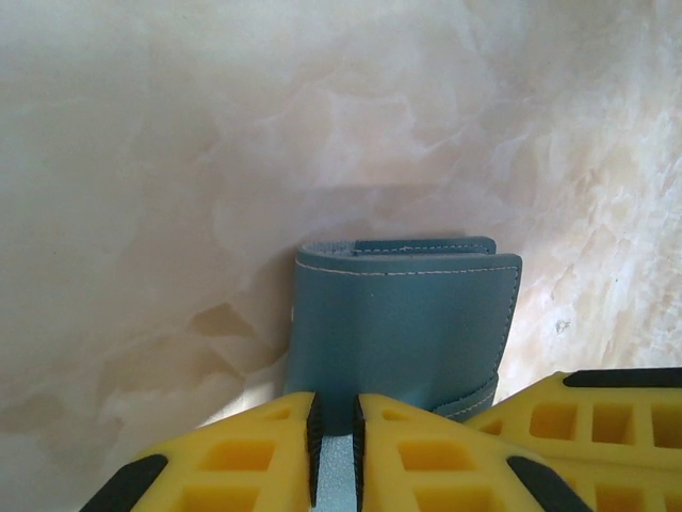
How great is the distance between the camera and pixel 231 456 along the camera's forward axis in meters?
0.070

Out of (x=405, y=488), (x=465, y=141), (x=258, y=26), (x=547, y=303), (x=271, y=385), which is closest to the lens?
(x=405, y=488)

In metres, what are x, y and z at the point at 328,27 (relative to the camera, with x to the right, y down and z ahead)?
(-0.001, -0.052, 0.093)

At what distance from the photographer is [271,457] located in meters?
0.066

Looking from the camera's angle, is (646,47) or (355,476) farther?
(646,47)

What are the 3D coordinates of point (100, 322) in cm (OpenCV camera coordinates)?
(-4.4, 1.2, 7.8)

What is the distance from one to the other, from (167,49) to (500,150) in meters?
0.110

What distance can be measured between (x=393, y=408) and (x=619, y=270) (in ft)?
0.715

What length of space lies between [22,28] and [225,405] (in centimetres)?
8.1

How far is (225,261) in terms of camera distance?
90 mm

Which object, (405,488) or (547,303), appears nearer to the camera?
(405,488)

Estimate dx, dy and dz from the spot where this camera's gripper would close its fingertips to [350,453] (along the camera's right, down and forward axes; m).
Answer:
(0.003, 0.012, 0.007)

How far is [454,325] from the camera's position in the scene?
0.108 m

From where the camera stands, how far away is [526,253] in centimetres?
16.8

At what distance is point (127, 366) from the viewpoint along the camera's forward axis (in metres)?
0.082

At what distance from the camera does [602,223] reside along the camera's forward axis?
0.208 metres

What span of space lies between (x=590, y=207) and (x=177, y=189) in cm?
19.1

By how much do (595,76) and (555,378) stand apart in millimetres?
136

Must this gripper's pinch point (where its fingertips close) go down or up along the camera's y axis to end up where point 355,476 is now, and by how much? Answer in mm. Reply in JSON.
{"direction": "down", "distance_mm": 18}

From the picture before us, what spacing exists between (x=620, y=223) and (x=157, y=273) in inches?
9.30

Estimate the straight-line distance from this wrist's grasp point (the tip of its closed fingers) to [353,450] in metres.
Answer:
0.013

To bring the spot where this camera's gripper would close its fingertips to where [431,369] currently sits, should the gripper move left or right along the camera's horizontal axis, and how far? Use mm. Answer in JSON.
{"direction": "right", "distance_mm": 24}

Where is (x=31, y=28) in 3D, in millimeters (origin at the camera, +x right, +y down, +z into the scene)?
(-46, -35, 63)

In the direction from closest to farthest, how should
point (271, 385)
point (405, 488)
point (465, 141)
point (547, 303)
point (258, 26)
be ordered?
1. point (405, 488)
2. point (258, 26)
3. point (271, 385)
4. point (465, 141)
5. point (547, 303)

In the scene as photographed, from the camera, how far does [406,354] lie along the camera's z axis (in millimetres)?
100

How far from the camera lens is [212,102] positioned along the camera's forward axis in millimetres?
82

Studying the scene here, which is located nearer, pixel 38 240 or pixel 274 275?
pixel 38 240
